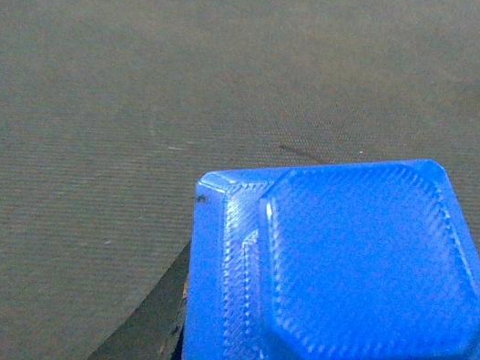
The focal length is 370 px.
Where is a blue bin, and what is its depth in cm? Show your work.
Location: (350, 262)
Edge pixels: (190, 259), (479, 259)
Apparent span = 479 - 190 = 289 px
Physical span ≈ 4.8 cm
Depth = focal length · physical span / apparent span = 370 · 4.8 / 289 = 6.1 cm
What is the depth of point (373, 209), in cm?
6.4
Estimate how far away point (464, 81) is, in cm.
24.9
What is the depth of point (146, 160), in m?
0.201
